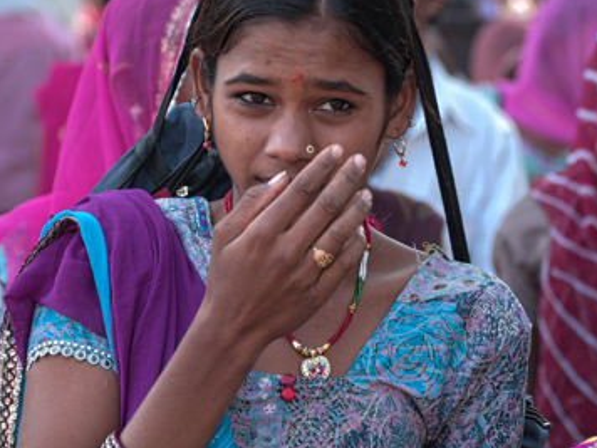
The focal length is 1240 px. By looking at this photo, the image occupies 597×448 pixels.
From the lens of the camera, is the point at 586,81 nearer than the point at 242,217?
No

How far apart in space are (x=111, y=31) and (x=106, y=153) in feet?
1.12

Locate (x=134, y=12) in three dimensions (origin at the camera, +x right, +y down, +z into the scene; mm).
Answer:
(-381, -493, 2885)

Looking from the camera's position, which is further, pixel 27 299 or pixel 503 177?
pixel 503 177

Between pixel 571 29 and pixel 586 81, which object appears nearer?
pixel 586 81

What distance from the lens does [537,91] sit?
15.4 feet

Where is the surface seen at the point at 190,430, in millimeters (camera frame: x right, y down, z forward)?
(-134, 256, 1548)

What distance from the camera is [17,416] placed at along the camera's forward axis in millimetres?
1737

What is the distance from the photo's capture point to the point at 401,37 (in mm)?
1821

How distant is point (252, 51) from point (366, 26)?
0.17m

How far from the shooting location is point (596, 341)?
3.31m

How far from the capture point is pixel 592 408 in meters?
3.34

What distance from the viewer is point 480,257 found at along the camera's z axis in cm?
384

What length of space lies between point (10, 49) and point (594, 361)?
4090 mm

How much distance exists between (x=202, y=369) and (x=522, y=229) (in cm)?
216

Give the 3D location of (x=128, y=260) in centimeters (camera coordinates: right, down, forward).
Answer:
(-23, 5, 169)

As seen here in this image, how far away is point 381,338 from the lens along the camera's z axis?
1.77m

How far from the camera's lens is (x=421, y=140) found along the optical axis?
3.76 meters

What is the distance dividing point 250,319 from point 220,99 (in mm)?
383

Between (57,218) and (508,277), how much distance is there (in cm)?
208

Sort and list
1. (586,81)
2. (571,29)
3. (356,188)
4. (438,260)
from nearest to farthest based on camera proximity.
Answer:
(356,188)
(438,260)
(586,81)
(571,29)

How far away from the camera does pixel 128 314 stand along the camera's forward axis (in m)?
1.66

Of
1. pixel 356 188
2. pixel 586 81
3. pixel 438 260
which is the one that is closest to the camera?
pixel 356 188
